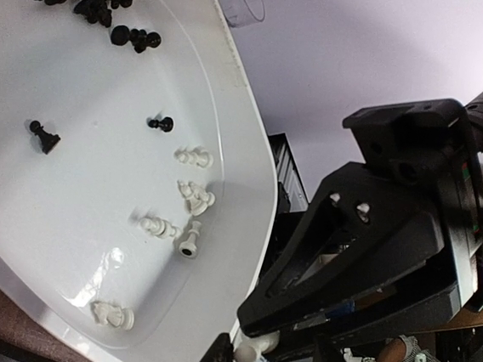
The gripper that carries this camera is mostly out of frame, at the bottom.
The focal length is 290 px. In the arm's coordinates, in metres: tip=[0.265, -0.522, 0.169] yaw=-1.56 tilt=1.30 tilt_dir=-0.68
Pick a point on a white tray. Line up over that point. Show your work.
White tray: at (70, 246)
Spot straight below the gripper: (247, 345)
Error right in the image ≈ -0.004 m
Error up in the image ≈ 0.046 m
Image right, in the arm's axes = (cos(yaw), sin(yaw)) = (cos(-1.56), sin(-1.56)) = (0.011, -1.000)
Image up, in the arm's axes = (-sin(yaw), cos(yaw)) = (1.000, 0.011)
Move = error right × image right + error up × image up = -0.004 × (0.011, -1.000) + 0.046 × (1.000, 0.011) = (0.046, 0.005) m
Target = tip + move = (0.265, -0.522) + (0.046, 0.005) = (0.311, -0.517) m
Length of the move = √(0.046² + 0.005²) = 0.046 m
Already lined up (within 0.02 m)? 0.046 ≥ 0.02, so no
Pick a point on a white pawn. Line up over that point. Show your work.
White pawn: at (187, 247)
Spot straight below the gripper: (247, 345)
Error right in the image ≈ 0.113 m (measured in the arm's xy plane; from this camera angle, the point appears left of the landing spot)
Error up in the image ≈ 0.074 m
Image right, in the arm's axes = (cos(yaw), sin(yaw)) = (cos(-1.56), sin(-1.56)) = (0.011, -1.000)
Image up, in the arm's axes = (-sin(yaw), cos(yaw)) = (1.000, 0.011)
Move = error right × image right + error up × image up = 0.113 × (0.011, -1.000) + 0.074 × (1.000, 0.011) = (0.075, -0.112) m
Target = tip + move = (0.265, -0.522) + (0.075, -0.112) = (0.340, -0.634) m
Length of the move = √(0.075² + (-0.112)²) = 0.135 m
Already lined up (within 0.02 m)? 0.135 ≥ 0.02, so no
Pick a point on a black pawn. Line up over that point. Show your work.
Black pawn: at (48, 139)
Spot straight below the gripper: (247, 345)
Error right in the image ≈ -0.048 m
Error up in the image ≈ 0.106 m
Image right, in the arm's axes = (cos(yaw), sin(yaw)) = (cos(-1.56), sin(-1.56)) = (0.011, -1.000)
Image up, in the arm's axes = (-sin(yaw), cos(yaw)) = (1.000, 0.011)
Move = error right × image right + error up × image up = -0.048 × (0.011, -1.000) + 0.106 × (1.000, 0.011) = (0.105, 0.049) m
Target = tip + move = (0.265, -0.522) + (0.105, 0.049) = (0.370, -0.473) m
Length of the move = √(0.105² + 0.049²) = 0.116 m
Already lined up (within 0.02 m)? 0.116 ≥ 0.02, so no
